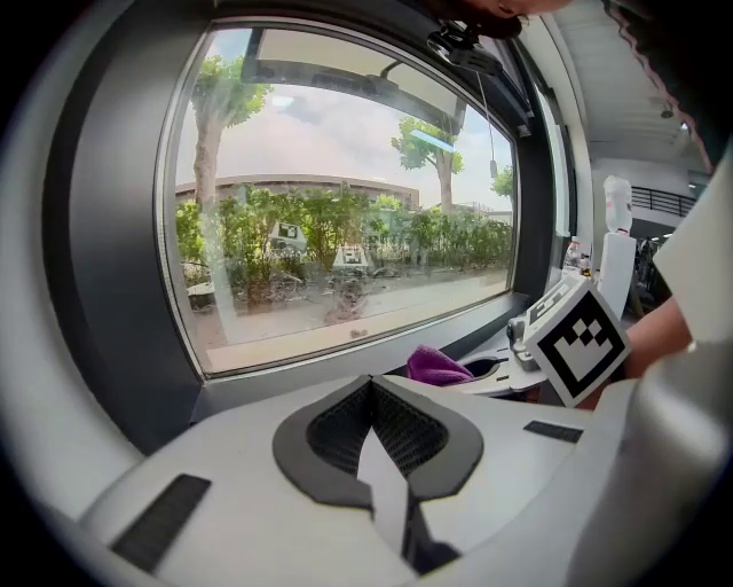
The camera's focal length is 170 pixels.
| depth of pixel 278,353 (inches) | 9.1 |
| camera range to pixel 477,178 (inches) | 13.9 |
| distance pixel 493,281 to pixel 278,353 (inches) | 23.6 |
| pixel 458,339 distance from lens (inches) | 11.0 |
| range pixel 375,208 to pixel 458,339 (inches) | 10.4 |
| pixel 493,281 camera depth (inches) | 19.0 |
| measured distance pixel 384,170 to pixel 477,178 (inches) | 11.3 |
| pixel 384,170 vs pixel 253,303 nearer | pixel 253,303 |
